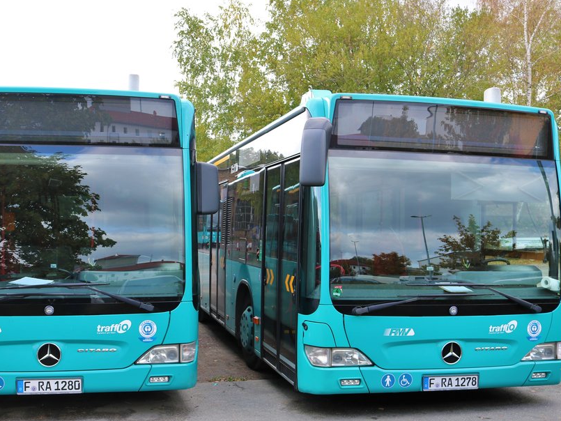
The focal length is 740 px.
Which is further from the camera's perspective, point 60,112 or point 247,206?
point 247,206

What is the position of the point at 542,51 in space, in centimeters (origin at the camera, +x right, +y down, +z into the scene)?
(1101, -667, 3226)

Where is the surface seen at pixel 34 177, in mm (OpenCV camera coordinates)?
(-2113, -287, 6220)

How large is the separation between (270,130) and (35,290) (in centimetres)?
354

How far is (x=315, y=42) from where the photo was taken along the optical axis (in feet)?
105

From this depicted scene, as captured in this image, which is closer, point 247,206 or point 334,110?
point 334,110

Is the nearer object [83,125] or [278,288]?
[83,125]

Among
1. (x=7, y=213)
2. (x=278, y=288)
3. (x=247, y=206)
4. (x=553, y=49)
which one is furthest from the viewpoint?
(x=553, y=49)

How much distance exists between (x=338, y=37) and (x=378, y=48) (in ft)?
5.99

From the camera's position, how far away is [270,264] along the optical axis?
7947mm

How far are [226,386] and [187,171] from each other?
271 centimetres

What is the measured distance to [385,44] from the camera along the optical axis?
30662 millimetres

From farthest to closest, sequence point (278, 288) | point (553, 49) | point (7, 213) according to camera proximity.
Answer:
1. point (553, 49)
2. point (278, 288)
3. point (7, 213)

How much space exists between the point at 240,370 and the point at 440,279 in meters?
3.43

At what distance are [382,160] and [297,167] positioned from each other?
2.84 feet

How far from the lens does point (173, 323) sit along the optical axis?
250 inches

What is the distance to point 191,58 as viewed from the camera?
4220 cm

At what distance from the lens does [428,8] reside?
34.5 meters

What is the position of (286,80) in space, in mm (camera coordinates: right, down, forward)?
(255, -5614, 32212)

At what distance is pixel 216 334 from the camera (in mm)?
12388

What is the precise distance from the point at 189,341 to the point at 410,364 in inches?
78.2

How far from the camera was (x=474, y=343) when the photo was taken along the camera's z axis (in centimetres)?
681

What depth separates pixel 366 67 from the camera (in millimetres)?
31544
